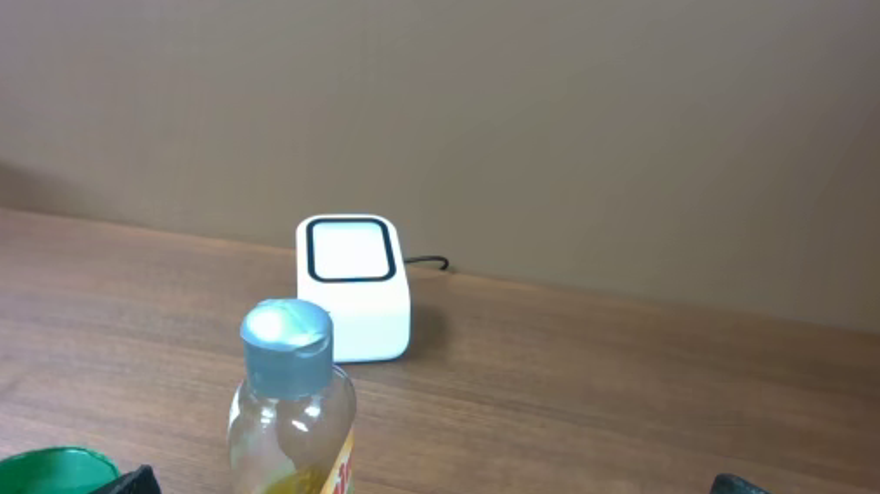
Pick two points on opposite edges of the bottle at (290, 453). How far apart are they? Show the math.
True size ≈ 4.3 cm
Edges: (230, 455), (350, 453)
Size in the image = √((350 - 230)² + (455 - 453)²) = 120 px
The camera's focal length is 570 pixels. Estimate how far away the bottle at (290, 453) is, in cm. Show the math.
Distance = focal length × true size / size in the image = 570 × 4.3 / 120 = 20.4 cm
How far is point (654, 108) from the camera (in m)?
0.53
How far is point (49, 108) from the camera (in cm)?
67.3
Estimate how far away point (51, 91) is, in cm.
66.2
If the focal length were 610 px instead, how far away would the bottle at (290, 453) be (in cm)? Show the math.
Distance = focal length × true size / size in the image = 610 × 4.3 / 120 = 21.9 cm
